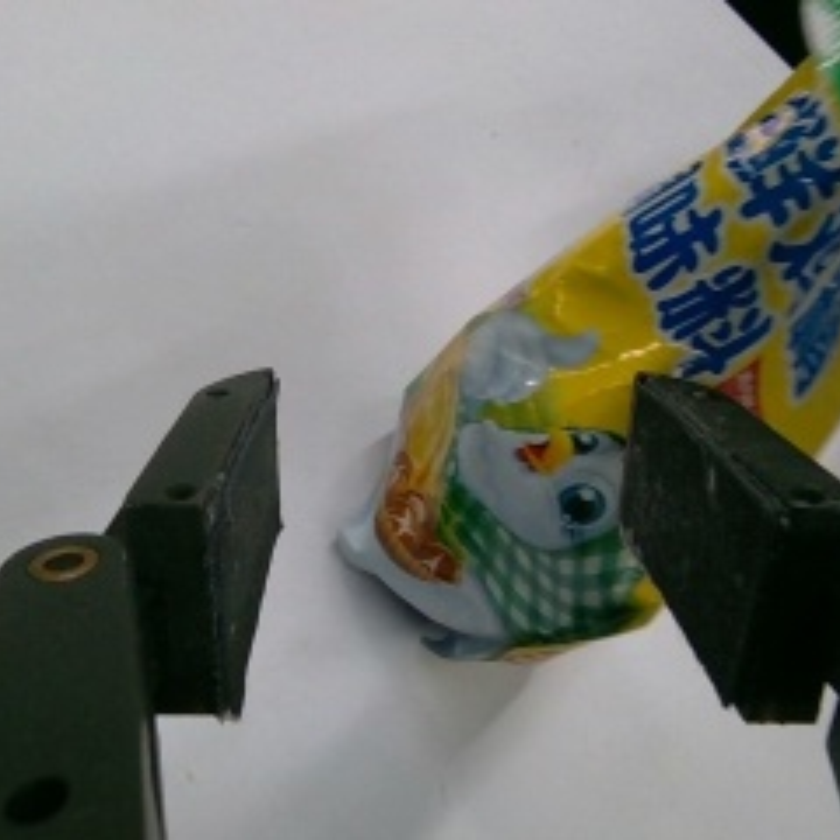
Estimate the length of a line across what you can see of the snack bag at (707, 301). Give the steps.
Actual size ≈ 6.5 cm
Opposite edges: (619, 215), (834, 426)
Size in the image = √((834 − 619)² + (426 − 215)²) = 301 px
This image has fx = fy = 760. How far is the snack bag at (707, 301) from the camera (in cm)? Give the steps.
Depth = focal length × actual size ÷ size in the image = 760 × 6.5 ÷ 301 = 16.4 cm
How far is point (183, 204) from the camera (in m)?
0.269
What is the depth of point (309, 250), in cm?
28.3
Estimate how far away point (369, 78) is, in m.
0.349
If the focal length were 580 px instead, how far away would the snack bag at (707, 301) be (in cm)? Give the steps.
Depth = focal length × actual size ÷ size in the image = 580 × 6.5 ÷ 301 = 12.5 cm
